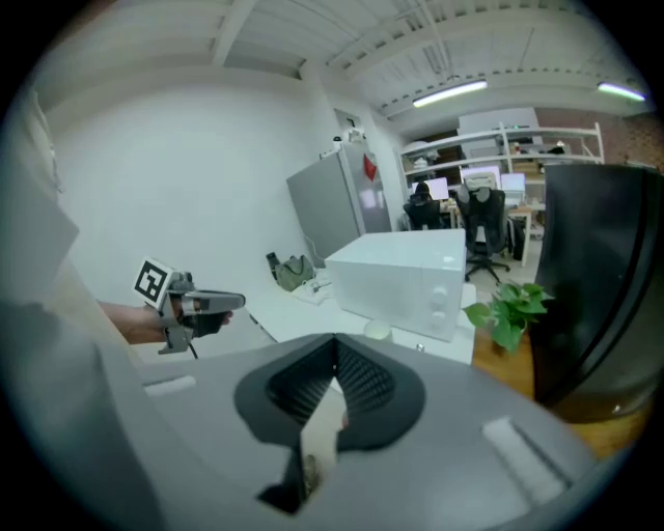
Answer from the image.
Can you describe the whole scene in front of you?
I see a bright room with white walls, where a white boxy appliance with knobs sits on a white table near a leafy green plant. On the left, a person's arm reaches in with a hand-held gripper device that carries a black-and-white square marker. In the background there are desks with screens, dark office chairs, white shelving and a tall grey cabinet.
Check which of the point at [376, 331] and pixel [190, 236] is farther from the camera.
pixel [190, 236]
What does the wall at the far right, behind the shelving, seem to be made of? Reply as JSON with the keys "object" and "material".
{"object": "wall at the far right", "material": "brick"}
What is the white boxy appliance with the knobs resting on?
A white table
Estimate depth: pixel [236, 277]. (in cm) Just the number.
92.5
